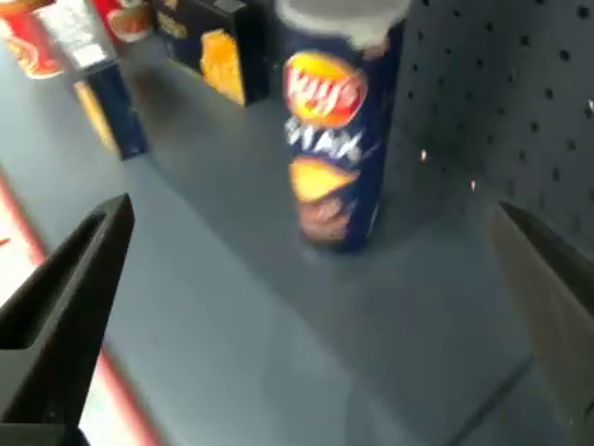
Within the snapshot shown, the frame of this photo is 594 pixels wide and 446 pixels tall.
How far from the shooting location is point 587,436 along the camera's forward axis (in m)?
0.085

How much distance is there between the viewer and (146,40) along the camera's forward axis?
640 millimetres

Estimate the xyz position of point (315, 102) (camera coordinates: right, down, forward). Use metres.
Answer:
(0.011, -0.070, 0.272)

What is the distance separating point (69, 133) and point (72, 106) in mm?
54

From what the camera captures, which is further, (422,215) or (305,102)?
(422,215)

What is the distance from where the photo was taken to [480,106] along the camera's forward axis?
0.333m

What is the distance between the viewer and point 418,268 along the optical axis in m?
0.384

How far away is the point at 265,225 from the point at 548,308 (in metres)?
0.335

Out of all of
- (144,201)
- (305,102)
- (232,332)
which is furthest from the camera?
(144,201)

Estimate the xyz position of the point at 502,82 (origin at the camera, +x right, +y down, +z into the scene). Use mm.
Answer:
(135, -92, 309)

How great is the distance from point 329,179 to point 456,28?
0.130 meters

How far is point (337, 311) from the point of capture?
36.2cm

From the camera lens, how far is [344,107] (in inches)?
10.61

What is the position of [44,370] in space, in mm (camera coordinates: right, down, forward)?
(-40, 24, 74)

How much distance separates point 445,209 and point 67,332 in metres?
0.381

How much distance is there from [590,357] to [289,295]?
11.69 inches

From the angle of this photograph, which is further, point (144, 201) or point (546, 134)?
point (144, 201)

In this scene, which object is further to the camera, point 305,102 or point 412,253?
point 412,253

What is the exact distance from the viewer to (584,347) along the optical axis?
0.085 metres

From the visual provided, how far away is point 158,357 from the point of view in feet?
1.132

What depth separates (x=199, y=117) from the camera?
532 mm

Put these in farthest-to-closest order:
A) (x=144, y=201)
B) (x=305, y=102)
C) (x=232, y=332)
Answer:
(x=144, y=201)
(x=232, y=332)
(x=305, y=102)

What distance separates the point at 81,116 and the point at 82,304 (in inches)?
20.86
